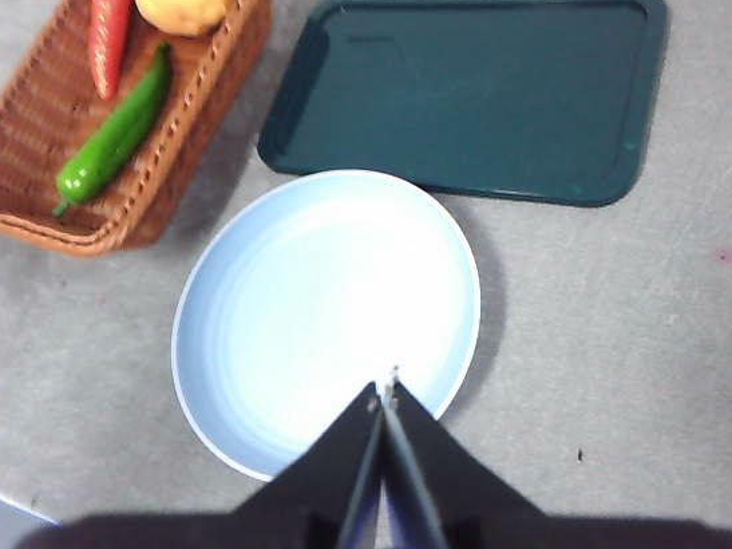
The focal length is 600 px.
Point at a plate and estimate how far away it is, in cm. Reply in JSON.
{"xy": [325, 316], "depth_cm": 38.9}
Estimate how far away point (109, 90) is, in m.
0.511
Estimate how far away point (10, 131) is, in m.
0.481
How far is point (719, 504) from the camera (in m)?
0.287
